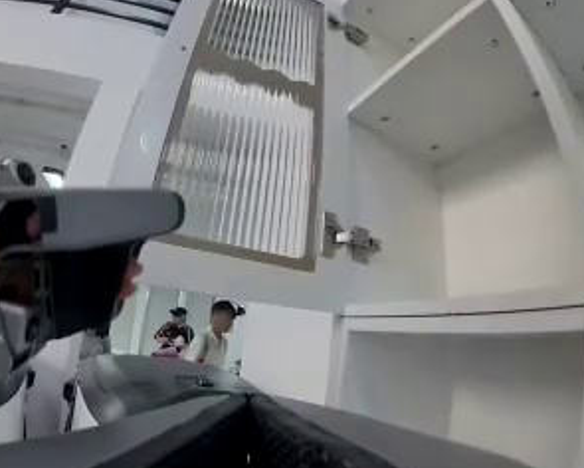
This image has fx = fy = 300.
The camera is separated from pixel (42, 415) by 78.8 centimetres.
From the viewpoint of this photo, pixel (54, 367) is 88.4 centimetres away.
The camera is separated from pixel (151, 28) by 179.8 centimetres.
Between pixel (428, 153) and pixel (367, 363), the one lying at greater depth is pixel (428, 153).
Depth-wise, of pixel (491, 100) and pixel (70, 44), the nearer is pixel (491, 100).
